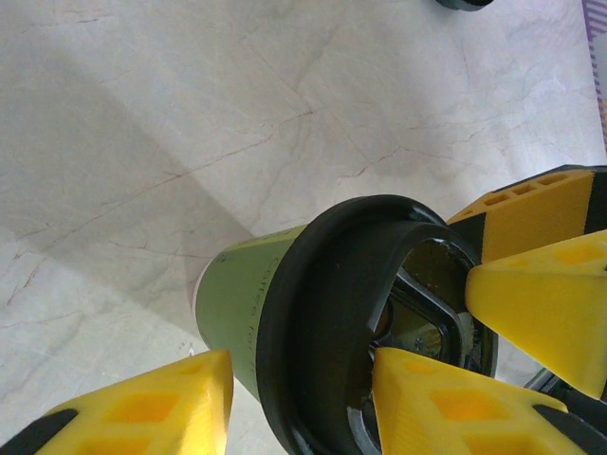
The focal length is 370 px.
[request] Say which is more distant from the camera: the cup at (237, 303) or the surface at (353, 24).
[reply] the surface at (353, 24)
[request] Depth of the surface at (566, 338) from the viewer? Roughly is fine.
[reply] 9 centimetres
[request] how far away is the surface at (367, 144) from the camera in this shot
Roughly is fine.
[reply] 26 centimetres
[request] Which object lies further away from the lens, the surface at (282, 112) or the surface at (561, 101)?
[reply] the surface at (561, 101)
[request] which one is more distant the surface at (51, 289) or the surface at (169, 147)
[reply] the surface at (169, 147)
